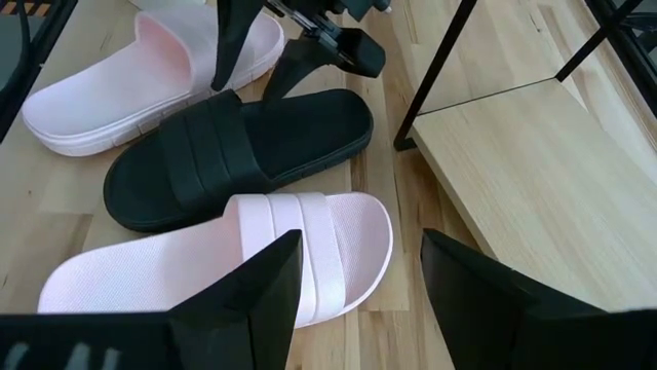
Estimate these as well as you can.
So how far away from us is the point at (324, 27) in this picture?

The depth is 10.2 inches.

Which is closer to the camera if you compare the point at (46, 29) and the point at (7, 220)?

The point at (7, 220) is the nearer one.

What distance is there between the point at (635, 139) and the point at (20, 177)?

Close to 25.8 inches.

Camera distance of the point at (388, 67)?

16.2 inches from the camera.

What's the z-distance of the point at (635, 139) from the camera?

About 16.0 inches.

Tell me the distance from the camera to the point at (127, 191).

Around 10.5 inches.

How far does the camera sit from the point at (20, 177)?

The point at (20, 177) sits about 11.2 inches away.

